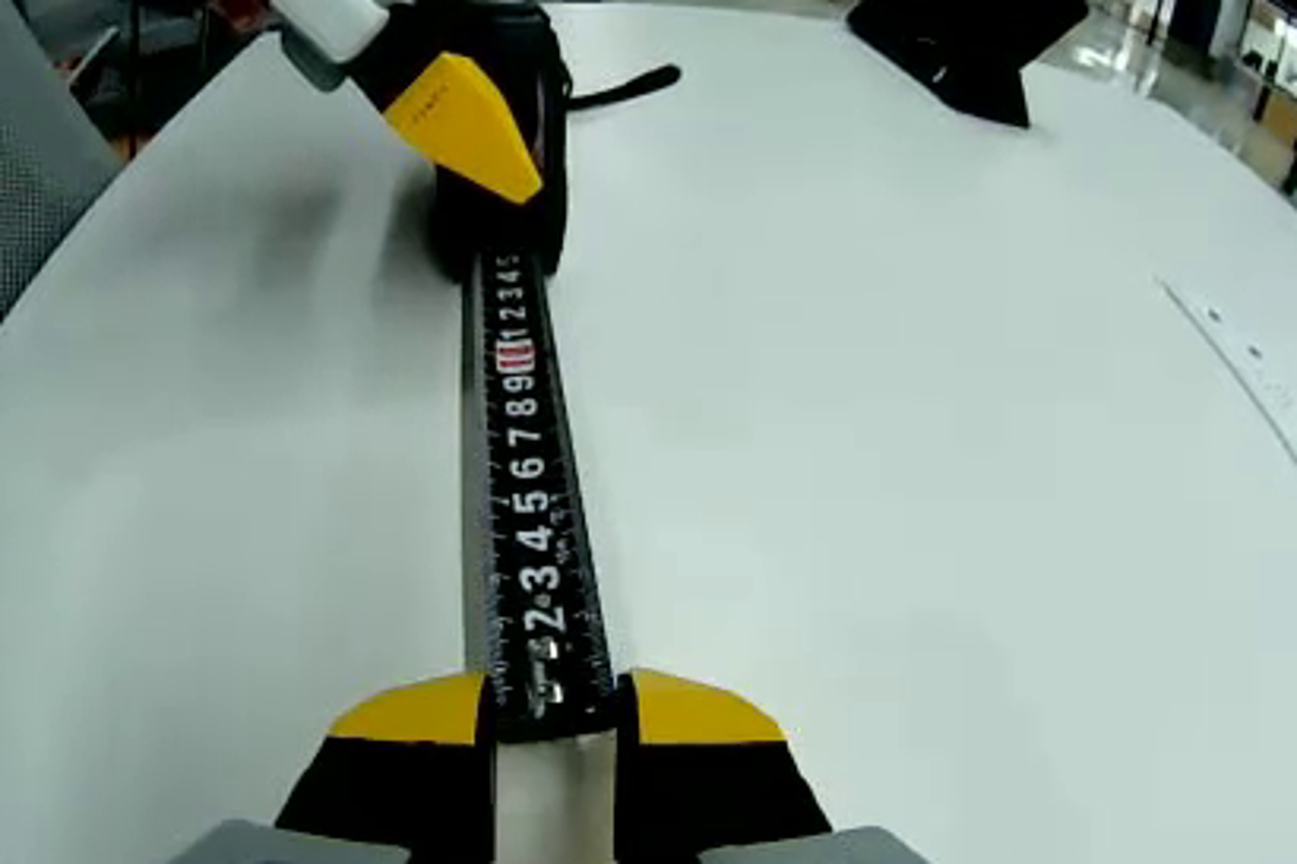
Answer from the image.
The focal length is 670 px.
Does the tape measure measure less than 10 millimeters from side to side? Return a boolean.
False
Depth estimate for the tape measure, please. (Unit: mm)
112 millimeters
